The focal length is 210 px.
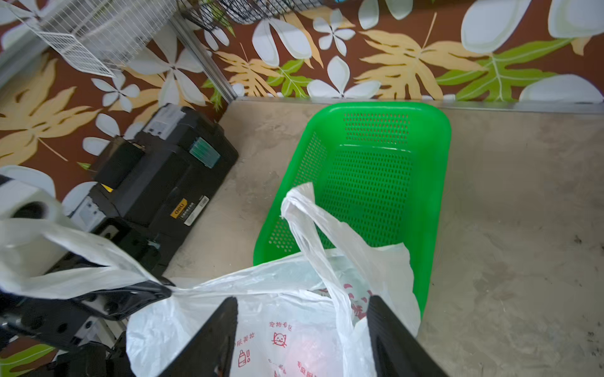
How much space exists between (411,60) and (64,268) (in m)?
0.620

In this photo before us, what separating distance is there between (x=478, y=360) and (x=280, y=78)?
29.22 inches

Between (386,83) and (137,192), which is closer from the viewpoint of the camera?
(137,192)

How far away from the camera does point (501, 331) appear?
0.950ft

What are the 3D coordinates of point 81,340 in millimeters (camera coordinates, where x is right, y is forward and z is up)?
(-201, 194, -131)

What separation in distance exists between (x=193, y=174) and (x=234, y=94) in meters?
0.443

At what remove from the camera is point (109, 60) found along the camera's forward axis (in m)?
0.429

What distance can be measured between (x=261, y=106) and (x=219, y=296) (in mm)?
638

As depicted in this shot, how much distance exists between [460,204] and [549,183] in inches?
5.12

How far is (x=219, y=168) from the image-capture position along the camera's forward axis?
605 mm

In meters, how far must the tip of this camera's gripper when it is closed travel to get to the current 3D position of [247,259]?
0.423

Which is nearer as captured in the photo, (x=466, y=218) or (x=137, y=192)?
(x=466, y=218)

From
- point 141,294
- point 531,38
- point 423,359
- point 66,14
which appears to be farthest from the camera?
point 66,14

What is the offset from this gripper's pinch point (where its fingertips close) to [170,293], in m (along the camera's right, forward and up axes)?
(-0.114, 0.089, -0.035)

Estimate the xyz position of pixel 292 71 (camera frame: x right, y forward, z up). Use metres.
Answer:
(-0.026, 0.638, 0.327)

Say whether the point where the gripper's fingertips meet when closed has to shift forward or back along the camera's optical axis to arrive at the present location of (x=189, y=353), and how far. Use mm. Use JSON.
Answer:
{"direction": "back", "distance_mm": 32}

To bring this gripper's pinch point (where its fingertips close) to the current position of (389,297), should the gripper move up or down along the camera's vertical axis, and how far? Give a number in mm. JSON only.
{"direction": "down", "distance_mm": 28}

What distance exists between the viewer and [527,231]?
32.6 centimetres

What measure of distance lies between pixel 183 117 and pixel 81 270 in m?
0.452

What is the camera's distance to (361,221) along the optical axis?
426 mm

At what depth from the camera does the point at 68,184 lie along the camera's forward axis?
525mm

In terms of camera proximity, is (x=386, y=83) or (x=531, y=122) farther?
(x=386, y=83)

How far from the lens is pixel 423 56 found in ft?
1.467

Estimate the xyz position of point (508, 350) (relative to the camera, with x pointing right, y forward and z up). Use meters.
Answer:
(0.275, 0.280, -0.201)

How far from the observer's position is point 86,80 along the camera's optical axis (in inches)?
20.37

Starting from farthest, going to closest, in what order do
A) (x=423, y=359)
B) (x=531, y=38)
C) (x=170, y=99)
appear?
1. (x=170, y=99)
2. (x=531, y=38)
3. (x=423, y=359)

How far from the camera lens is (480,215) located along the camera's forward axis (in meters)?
0.357
